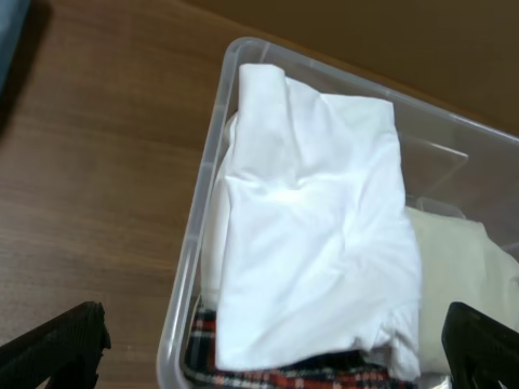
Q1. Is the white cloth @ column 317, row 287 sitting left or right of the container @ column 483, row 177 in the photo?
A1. Left.

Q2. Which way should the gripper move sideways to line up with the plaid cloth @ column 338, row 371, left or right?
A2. Right.

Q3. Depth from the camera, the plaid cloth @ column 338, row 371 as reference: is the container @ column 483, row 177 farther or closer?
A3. Farther.

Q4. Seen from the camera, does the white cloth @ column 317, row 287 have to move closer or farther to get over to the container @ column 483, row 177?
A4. Farther.

